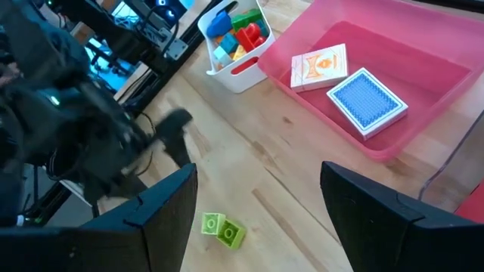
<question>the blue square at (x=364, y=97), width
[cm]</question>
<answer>approximately 5.7 centimeters</answer>
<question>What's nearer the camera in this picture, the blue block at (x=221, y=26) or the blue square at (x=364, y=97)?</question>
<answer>the blue square</answer>
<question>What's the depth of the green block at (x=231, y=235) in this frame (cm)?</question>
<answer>approximately 37.9 centimeters</answer>
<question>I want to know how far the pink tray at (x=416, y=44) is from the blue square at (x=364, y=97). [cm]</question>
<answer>approximately 11.5 centimeters</answer>
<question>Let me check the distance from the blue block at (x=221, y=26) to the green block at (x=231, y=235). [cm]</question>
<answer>approximately 42.9 centimeters</answer>
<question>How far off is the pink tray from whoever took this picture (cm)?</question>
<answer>approximately 35.8 centimeters</answer>
